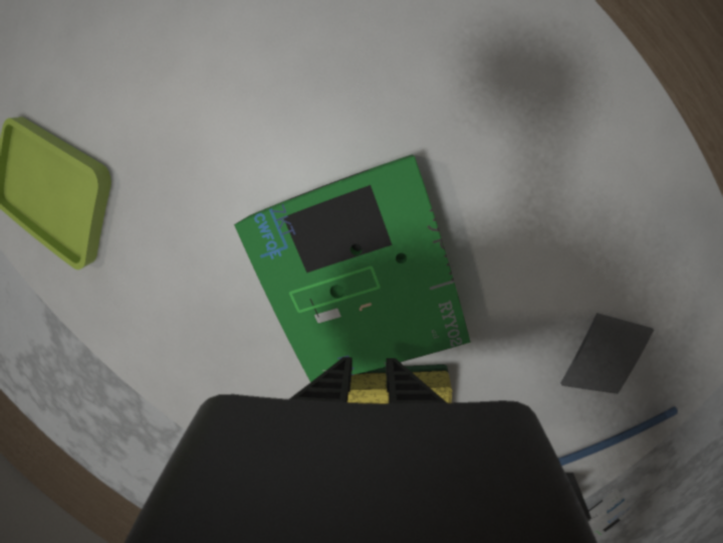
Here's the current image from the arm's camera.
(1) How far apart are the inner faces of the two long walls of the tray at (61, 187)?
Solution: 6.1 cm.
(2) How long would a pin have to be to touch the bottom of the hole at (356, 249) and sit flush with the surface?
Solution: 0.6 cm.
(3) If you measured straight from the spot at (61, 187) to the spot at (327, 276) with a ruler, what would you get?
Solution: 18.6 cm.
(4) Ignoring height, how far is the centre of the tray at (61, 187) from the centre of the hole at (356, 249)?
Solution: 21.5 cm.
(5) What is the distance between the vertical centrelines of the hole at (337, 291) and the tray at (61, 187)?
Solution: 21.1 cm.
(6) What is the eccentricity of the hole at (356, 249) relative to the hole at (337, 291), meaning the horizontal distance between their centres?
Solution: 2.2 cm.
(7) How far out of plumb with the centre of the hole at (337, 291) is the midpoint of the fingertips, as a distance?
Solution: 2.6 cm.
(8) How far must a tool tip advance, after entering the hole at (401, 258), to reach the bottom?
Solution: 0.5 cm.
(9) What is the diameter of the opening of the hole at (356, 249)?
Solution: 0.5 cm.
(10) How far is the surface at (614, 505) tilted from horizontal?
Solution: 8 degrees.
